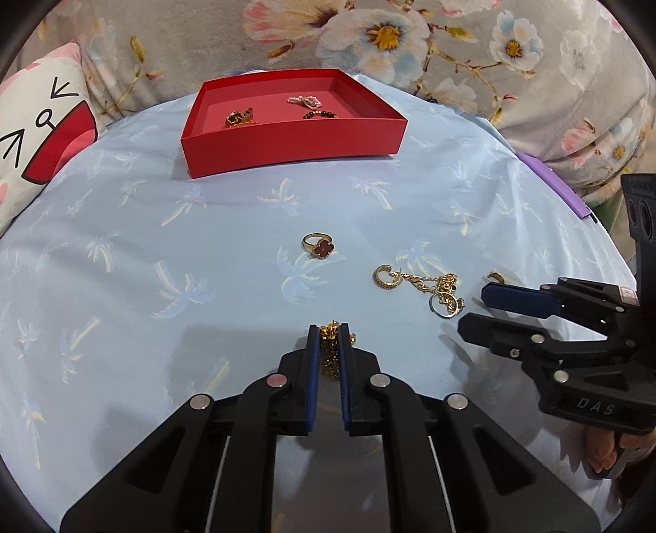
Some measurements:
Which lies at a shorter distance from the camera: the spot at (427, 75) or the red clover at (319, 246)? Looks like the red clover at (319, 246).
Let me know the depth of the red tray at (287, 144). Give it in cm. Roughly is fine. Maybe 23 cm.
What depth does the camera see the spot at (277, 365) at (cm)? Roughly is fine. Maybe 12 cm.
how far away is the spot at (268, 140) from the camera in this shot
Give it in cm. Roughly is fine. The camera is 22 cm from the spot at (268, 140).
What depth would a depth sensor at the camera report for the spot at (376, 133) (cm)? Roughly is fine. 25 cm or so.
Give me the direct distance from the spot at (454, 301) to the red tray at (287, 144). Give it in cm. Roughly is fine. Roughly 21 cm.
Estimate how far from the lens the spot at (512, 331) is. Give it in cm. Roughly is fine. It's 10 cm away.
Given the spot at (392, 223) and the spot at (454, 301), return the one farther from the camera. That's the spot at (392, 223).
